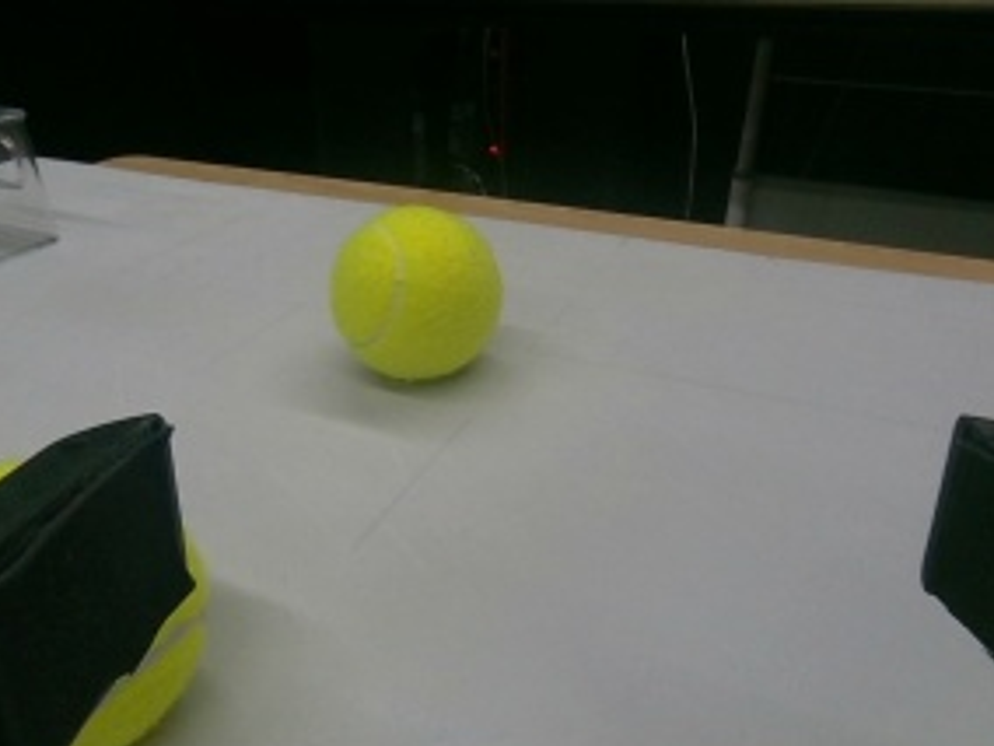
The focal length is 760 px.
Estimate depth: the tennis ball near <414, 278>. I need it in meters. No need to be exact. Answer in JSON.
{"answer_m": 0.26}
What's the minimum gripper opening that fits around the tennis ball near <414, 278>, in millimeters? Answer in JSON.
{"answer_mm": 61}
